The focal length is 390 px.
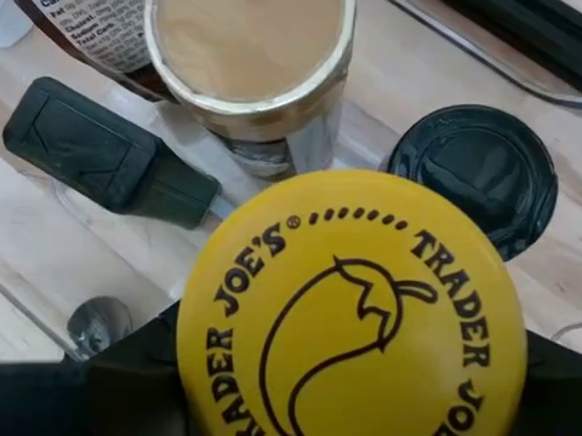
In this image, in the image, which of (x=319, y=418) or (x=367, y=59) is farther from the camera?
(x=367, y=59)

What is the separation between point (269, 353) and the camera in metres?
0.05

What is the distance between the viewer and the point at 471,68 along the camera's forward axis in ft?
0.71

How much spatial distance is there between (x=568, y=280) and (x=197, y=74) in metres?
0.21

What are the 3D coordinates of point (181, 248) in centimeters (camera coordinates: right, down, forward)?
(-6.1, 1.7, 21.9)

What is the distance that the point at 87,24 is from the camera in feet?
0.49

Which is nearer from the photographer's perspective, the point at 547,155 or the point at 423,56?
the point at 547,155

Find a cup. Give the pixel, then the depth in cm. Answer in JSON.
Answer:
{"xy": [249, 55], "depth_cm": 10.6}

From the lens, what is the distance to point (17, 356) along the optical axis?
0.723 feet

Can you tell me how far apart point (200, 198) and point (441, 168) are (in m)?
0.12

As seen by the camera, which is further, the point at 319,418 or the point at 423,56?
the point at 423,56

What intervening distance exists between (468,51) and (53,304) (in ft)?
0.90

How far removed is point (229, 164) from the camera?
0.22m

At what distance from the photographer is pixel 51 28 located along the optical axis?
0.473ft

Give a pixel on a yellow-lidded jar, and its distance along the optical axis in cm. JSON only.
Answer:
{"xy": [351, 316], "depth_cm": 5.3}

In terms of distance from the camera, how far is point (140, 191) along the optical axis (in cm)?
13.7

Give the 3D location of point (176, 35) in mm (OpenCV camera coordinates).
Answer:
(-32, -50, 108)

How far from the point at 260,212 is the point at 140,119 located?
199 mm

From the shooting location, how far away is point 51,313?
0.726 feet
